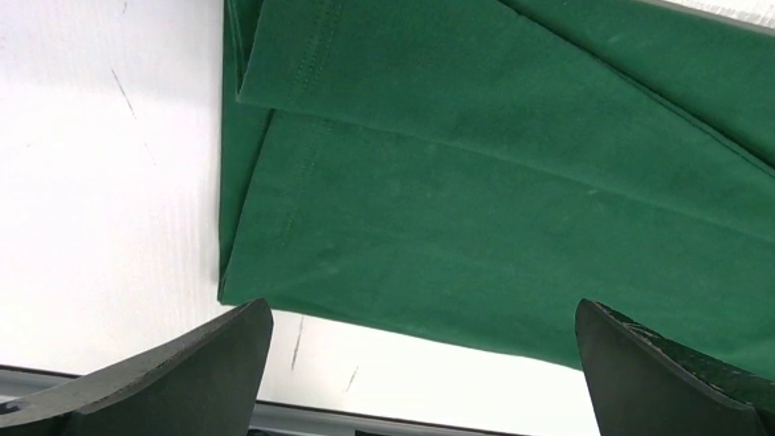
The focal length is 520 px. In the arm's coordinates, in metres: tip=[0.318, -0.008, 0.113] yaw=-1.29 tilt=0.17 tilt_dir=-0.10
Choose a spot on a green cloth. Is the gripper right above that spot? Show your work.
Green cloth: at (472, 146)
Spot straight below the gripper: (410, 138)
Gap right in the image ≈ 0.027 m
Gap up in the image ≈ -0.005 m
Image right, in the arm's axes = (cos(yaw), sin(yaw)) = (cos(-1.29), sin(-1.29)) = (0.277, -0.961)
Image up, in the arm's axes = (-sin(yaw), cos(yaw)) = (0.961, 0.277)
Move = gap right × image right + gap up × image up = 0.027 × (0.277, -0.961) + (-0.005) × (0.961, 0.277) = (0.003, -0.027) m
New position = tip + move = (0.318, -0.008) + (0.003, -0.027) = (0.321, -0.035) m
Distance to move = √(0.003² + (-0.027)²) = 0.027 m
Lined up (within 0.02 m)? 0.027 ≥ 0.02, so no
